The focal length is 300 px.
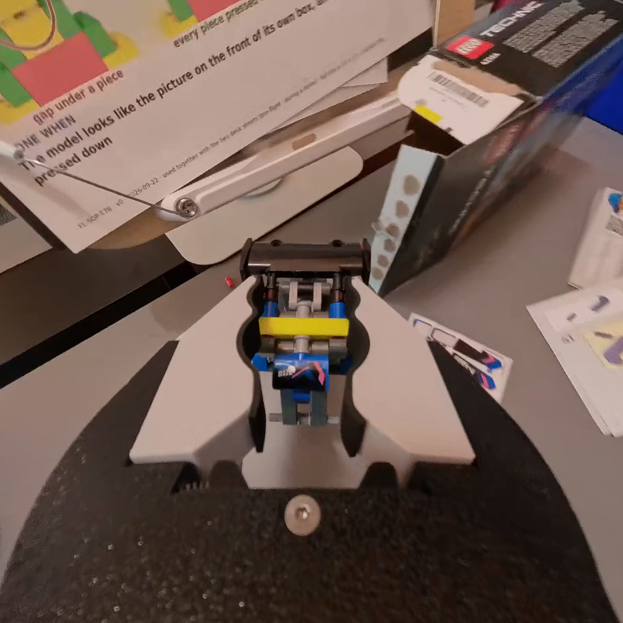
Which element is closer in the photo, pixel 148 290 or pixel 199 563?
pixel 199 563

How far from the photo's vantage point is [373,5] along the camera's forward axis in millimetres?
186

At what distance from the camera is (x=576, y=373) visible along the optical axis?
231 mm

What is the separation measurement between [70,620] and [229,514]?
0.02 meters

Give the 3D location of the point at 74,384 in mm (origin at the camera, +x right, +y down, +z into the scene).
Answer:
(-186, 57, 228)

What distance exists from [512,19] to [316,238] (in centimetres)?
19.4

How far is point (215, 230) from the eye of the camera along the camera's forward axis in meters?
0.29

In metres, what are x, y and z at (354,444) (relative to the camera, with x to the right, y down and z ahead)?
(0.011, 0.034, 0.077)

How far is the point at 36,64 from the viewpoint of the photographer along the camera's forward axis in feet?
0.41

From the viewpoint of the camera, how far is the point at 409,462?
0.06m

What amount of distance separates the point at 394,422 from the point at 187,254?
0.863 feet

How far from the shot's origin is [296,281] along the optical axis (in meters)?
0.14

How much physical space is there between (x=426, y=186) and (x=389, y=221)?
1.48 inches

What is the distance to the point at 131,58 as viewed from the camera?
0.14 metres

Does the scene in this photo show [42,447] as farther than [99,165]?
Yes

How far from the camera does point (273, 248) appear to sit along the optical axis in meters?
0.14

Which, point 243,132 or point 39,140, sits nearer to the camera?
point 39,140

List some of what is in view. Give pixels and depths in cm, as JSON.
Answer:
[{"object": "set box", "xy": [506, 156], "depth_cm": 18.2}, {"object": "grey table", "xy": [99, 359], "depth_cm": 23.8}]
